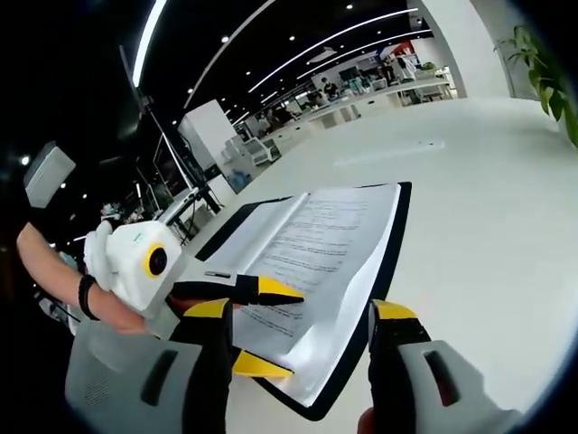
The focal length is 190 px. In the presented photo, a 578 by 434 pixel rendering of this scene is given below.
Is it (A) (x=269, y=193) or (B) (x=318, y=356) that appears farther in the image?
(A) (x=269, y=193)

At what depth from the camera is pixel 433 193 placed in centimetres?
20.7

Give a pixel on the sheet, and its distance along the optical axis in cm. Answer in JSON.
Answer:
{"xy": [325, 234], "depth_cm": 24.9}

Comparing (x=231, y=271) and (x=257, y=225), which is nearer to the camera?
(x=231, y=271)

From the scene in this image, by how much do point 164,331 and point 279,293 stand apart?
0.116m

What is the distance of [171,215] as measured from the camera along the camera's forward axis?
53.1cm

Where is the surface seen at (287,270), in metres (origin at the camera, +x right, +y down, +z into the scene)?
(-0.011, 0.061, 0.229)

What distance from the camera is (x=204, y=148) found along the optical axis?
3806 mm

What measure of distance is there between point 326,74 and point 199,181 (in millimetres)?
5765

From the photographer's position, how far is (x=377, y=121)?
2.145 feet

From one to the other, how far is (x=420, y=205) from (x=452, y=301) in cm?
13.6

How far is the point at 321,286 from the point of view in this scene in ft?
0.604

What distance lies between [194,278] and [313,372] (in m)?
0.134

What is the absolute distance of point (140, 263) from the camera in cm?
9.8

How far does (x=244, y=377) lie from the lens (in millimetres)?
133

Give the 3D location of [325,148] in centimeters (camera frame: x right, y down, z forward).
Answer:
(10.3, -26.1, 65.2)

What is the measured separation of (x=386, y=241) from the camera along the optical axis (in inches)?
7.44

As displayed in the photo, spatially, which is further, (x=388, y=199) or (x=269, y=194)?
(x=269, y=194)
